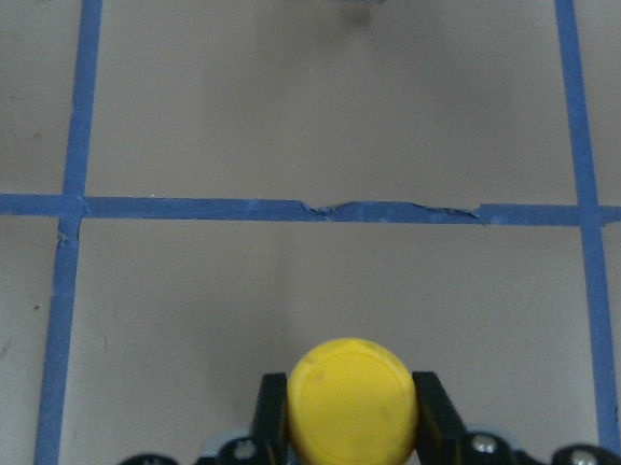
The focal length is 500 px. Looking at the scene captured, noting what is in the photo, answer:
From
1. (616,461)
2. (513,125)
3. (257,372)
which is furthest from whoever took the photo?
(513,125)

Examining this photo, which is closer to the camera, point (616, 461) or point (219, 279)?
point (616, 461)

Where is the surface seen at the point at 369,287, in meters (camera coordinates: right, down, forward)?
(0.026, 0.025, 0.225)

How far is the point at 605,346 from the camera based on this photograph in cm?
22.3

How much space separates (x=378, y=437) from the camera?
0.142m

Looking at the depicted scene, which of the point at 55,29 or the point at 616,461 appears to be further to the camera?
the point at 55,29

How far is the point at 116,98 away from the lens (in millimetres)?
237

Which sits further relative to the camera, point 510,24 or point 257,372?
point 510,24

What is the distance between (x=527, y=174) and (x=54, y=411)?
23.6 cm

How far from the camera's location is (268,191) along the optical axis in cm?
23.1

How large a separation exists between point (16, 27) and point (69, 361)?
0.162 m

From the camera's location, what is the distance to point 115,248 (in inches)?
8.88

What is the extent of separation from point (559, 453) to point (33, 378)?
204 millimetres

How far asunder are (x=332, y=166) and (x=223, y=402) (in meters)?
0.115

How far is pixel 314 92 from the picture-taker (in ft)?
0.784

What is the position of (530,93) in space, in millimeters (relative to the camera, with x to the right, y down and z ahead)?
(107, -68, 241)

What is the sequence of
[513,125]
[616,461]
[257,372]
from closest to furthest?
[616,461], [257,372], [513,125]

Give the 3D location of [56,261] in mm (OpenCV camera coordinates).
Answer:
(-113, 13, 224)

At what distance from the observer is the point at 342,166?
23.4 centimetres

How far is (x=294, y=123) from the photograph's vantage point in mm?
236

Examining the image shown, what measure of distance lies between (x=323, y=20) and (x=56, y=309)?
7.22 inches

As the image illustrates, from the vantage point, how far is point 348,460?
14.0 centimetres

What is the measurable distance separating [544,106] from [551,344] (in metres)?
0.113
